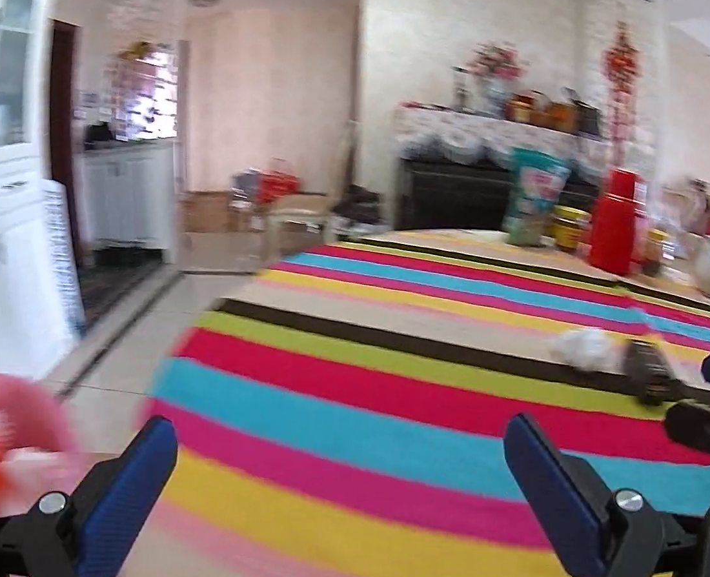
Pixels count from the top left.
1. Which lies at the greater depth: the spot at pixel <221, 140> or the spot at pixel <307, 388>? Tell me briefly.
I think the spot at pixel <221, 140>.
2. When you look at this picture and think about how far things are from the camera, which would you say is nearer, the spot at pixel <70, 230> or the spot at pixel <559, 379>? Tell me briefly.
The nearer one is the spot at pixel <559, 379>.
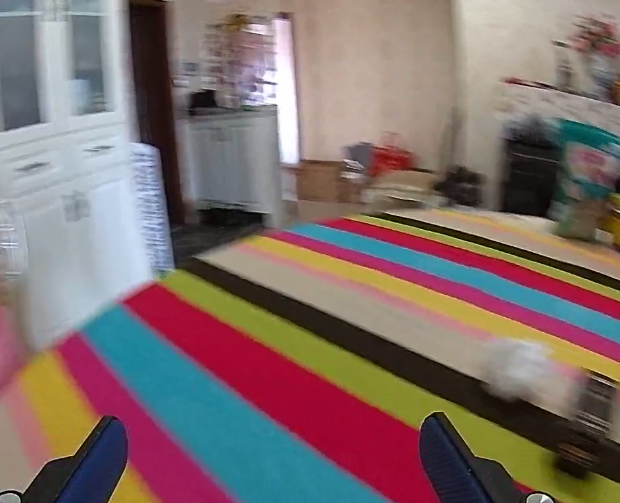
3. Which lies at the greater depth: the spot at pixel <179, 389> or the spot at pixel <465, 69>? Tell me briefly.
I think the spot at pixel <465, 69>.
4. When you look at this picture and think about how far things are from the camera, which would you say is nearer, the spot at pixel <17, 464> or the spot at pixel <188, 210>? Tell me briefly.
The nearer one is the spot at pixel <17, 464>.
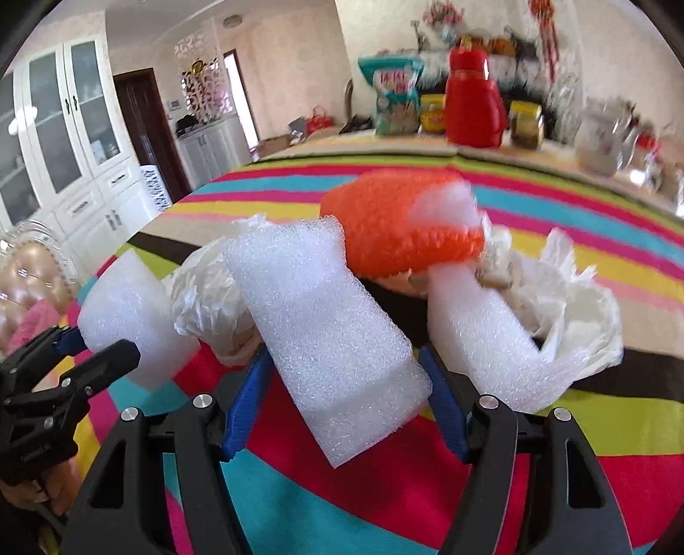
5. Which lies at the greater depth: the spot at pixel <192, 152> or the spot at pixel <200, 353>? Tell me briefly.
I think the spot at pixel <192, 152>.
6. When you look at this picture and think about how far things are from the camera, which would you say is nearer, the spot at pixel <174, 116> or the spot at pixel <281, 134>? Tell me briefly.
The nearer one is the spot at pixel <174, 116>.
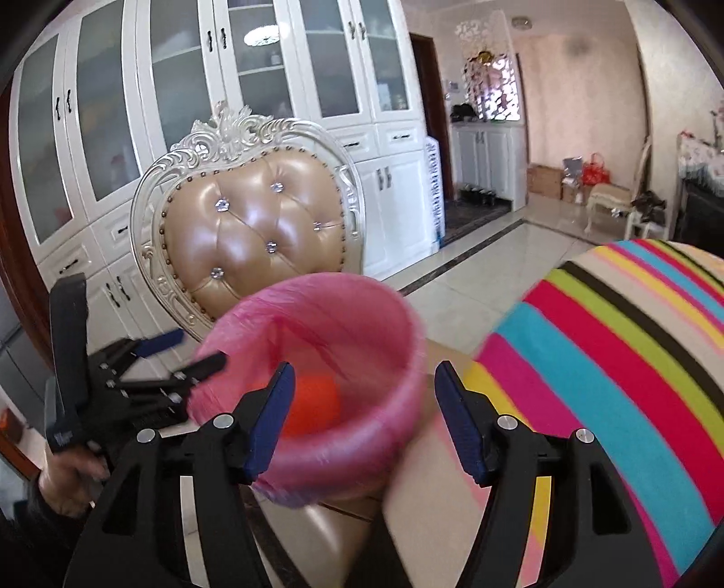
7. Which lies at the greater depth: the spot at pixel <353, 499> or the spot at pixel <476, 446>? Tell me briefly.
I think the spot at pixel <353, 499>.
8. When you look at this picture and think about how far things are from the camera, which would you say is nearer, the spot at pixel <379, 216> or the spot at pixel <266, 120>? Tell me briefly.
The nearer one is the spot at pixel <266, 120>.
